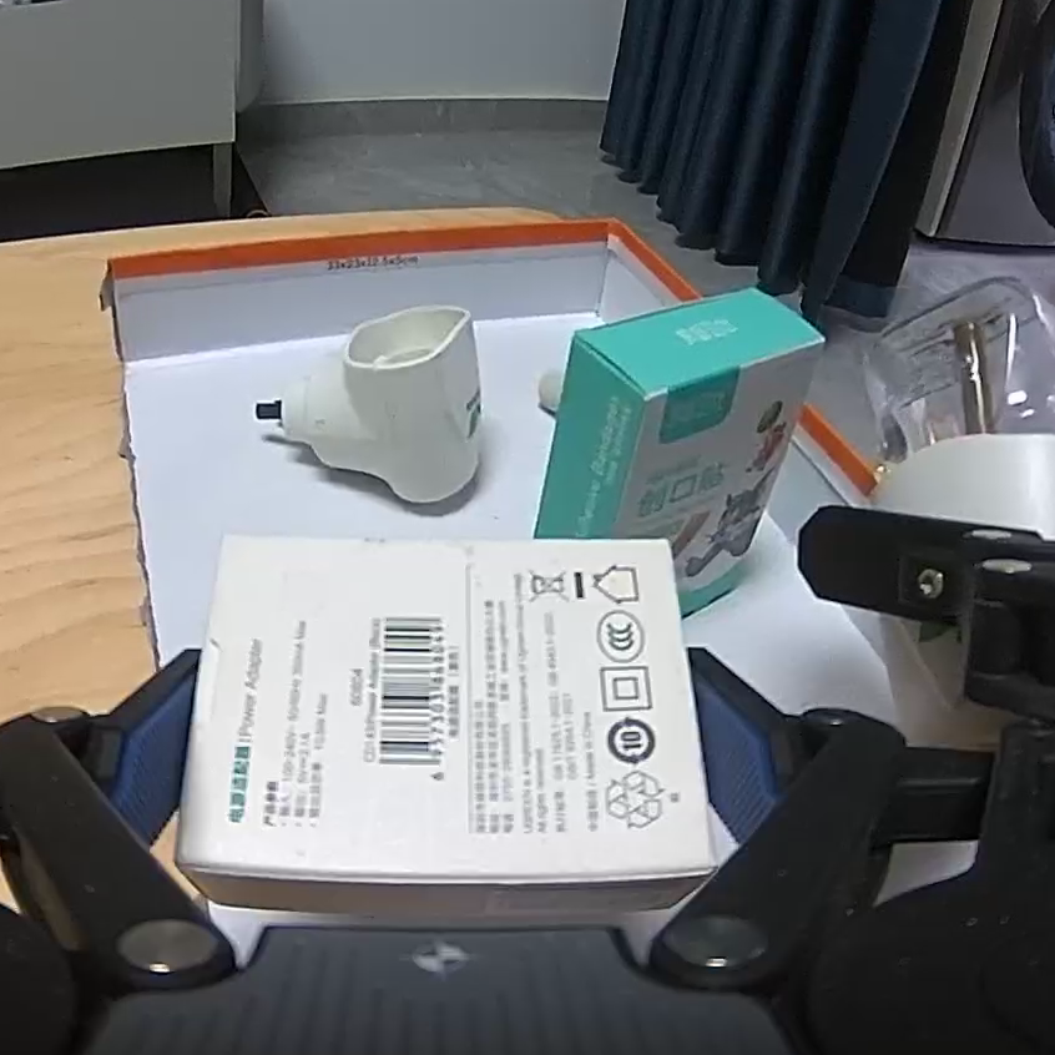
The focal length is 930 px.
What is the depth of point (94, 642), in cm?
26.9
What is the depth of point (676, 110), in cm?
145.9
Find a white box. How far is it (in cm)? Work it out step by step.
Position in the image: (424, 727)
Edges: (192, 726), (696, 732)
Size in the image = sqrt((696 - 192)^2 + (732 - 726)^2) = 504 px
True size ≈ 7.3 cm
Depth = focal length * true size / size in the image = 930 * 7.3 / 504 = 13.5 cm
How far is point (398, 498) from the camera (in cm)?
33.1
